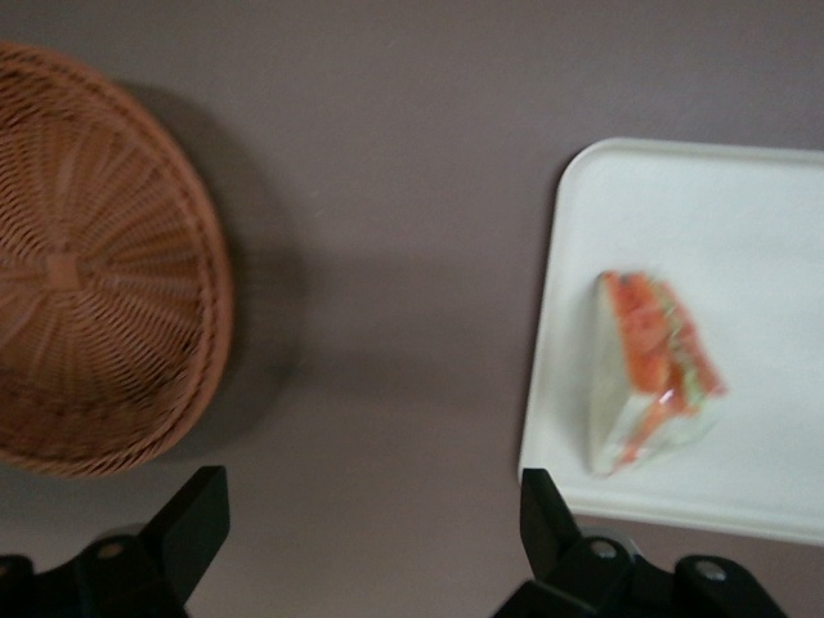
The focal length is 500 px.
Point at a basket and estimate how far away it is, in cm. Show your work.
Pixel: (116, 276)
Opposite edges: (116, 86), (116, 470)
Apparent size = 470 − 86 = 384 px
Physical size ≈ 25.9 cm
Distance = focal length × physical size / apparent size = 500 × 25.9 / 384 = 33.7 cm
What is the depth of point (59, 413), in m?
0.39
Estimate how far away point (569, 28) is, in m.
0.31
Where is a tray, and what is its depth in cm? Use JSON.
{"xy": [725, 219], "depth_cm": 32.5}
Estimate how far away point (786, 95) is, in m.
0.31
